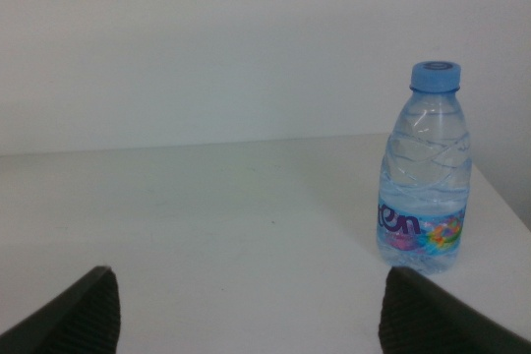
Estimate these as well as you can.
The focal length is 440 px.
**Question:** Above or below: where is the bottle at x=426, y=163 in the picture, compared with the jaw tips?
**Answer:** In the picture, the bottle at x=426, y=163 is above the jaw tips.

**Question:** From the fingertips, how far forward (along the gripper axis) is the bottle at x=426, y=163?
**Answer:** About 0.20 m, forward only.

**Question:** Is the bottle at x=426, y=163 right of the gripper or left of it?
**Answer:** Easy: right.

